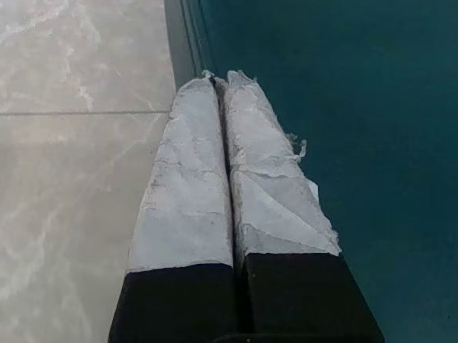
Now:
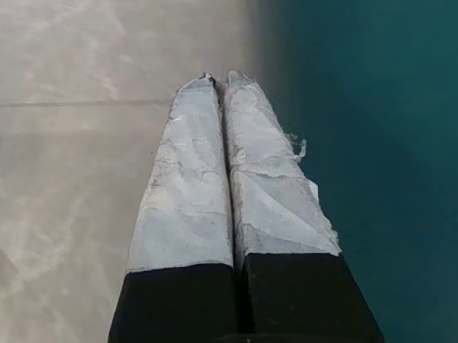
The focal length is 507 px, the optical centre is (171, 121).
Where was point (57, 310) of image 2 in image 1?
[28, 332]
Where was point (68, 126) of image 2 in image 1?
[41, 136]
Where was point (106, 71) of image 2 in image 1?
[81, 78]
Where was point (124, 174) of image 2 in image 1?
[98, 188]
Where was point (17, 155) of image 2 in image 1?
out of view
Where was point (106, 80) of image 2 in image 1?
[82, 88]
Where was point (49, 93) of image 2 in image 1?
[22, 101]
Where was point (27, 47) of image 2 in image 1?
out of view
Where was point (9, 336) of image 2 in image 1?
out of view
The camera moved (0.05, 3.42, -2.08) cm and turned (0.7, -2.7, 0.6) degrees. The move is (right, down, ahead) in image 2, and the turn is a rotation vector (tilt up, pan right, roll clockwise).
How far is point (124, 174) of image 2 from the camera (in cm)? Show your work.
Match in image 1: (98, 188)
Lens distortion: small
Corrected for the turn = (98, 188) rotated by (-0.7, 2.7, -0.6) degrees = (123, 195)
Disparity in y = 195 - 174 = 21 px
Pixels from centre = 195 - 121 = 74 px
Depth = (focal length · move down - pixels from centre · move ahead) / disparity = (507 · 3.42 - 74 · (-2.08)) / 21 = (1733.94 - (-153.92)) / 21 = 1887.86 / 21 = 89.9 cm
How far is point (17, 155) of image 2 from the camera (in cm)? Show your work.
Match in image 1: out of view, so can't triangulate
Estimated depth ≈ 92.6 cm
